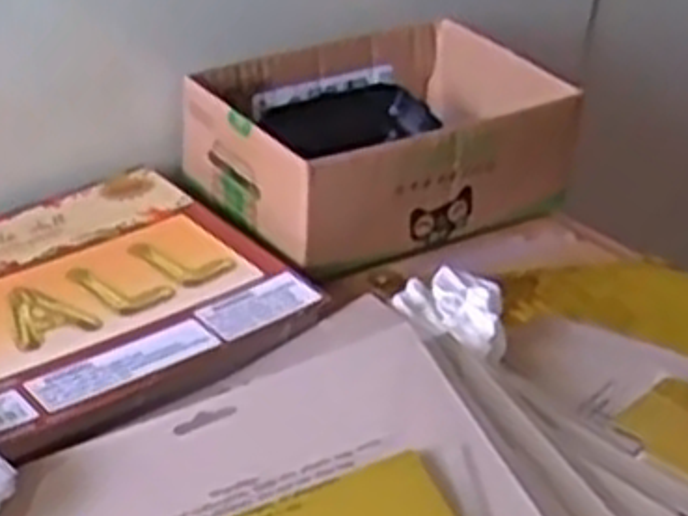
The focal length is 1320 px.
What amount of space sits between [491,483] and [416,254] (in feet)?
0.836

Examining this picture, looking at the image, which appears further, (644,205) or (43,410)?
(644,205)

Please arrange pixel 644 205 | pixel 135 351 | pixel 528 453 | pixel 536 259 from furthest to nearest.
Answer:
pixel 644 205
pixel 536 259
pixel 135 351
pixel 528 453

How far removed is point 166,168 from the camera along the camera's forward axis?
777 mm

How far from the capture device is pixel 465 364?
56.2cm

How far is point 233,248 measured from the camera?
26.70 inches

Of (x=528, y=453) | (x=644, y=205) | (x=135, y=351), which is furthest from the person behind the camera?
(x=644, y=205)

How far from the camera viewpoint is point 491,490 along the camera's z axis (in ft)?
1.594

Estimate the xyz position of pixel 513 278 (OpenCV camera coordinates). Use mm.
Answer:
(91, 11, 724)

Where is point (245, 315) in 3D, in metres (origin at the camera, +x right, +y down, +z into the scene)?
(-0.047, 0.028, 0.626)

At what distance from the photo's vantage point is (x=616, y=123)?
172.7 centimetres

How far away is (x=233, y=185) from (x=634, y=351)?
0.228 metres

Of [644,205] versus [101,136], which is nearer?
[101,136]

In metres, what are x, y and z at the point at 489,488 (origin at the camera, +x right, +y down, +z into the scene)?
(0.053, 0.085, 0.487)

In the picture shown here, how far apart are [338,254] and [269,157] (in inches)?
2.54

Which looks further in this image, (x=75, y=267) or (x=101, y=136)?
(x=101, y=136)

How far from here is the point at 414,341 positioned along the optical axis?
1.841ft

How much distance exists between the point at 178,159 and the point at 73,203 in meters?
0.091

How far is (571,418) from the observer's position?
564 mm

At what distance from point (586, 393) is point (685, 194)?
1252 millimetres

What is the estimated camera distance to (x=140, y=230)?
69.1cm

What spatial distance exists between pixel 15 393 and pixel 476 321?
215mm

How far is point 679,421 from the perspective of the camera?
566 millimetres
